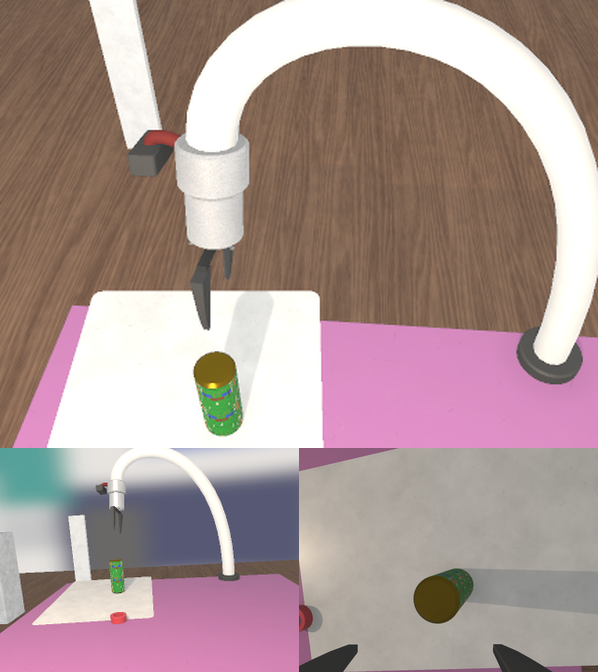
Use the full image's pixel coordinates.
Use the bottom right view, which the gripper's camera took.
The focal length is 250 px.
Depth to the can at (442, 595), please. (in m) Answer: approx. 0.270 m
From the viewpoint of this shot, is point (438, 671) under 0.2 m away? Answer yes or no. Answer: no
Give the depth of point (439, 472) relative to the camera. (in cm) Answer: approx. 40.3 cm
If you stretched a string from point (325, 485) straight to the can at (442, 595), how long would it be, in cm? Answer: approx. 32.7 cm
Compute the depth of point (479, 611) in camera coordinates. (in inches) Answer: approx. 15.6 in
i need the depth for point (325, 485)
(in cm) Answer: approx. 44.8 cm
